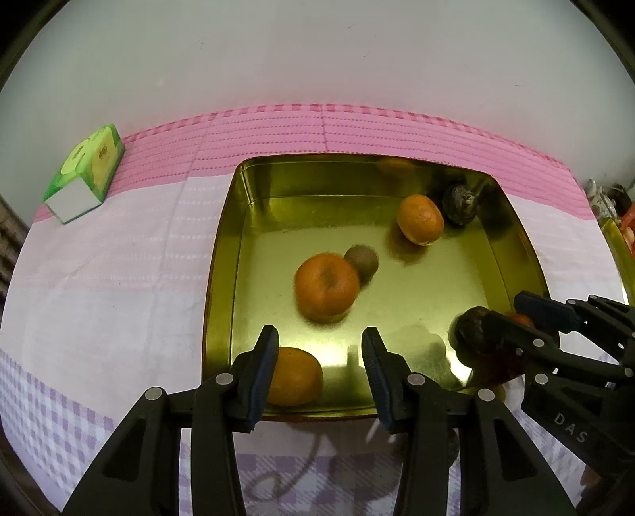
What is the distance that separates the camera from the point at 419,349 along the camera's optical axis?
0.515 ft

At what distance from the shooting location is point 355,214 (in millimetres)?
209

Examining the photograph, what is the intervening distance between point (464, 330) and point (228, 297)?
0.168 meters

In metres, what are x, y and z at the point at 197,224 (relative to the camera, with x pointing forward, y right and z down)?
(0.201, -0.110, -0.041)

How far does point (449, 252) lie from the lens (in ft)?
0.640

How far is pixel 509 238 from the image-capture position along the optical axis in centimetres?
16.9

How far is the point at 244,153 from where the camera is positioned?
24.9 cm

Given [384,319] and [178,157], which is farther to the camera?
[178,157]

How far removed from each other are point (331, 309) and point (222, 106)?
13.51 inches

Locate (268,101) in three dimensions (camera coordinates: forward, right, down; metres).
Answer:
(0.294, -0.073, -0.247)

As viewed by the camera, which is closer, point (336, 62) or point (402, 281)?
point (402, 281)

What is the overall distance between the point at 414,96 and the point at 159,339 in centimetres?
43.4

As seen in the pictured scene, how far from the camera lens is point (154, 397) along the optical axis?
6.1 centimetres

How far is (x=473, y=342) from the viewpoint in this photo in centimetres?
14.4

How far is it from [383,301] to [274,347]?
0.314ft

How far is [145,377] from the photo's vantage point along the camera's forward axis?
13.7cm

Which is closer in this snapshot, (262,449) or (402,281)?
(262,449)

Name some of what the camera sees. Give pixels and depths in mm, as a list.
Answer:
- small brown fruit [362, 262]: 164 mm
- dark wrinkled fruit [473, 331]: 144 mm
- gold metal tray [222, 278]: 144 mm
